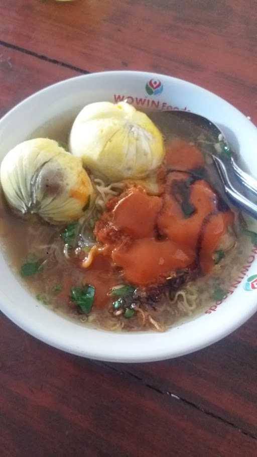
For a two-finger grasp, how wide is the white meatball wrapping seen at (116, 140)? The white meatball wrapping seen at (116, 140): about 6.2 centimetres.
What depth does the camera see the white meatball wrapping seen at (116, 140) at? Somewhere near 45.4 centimetres.
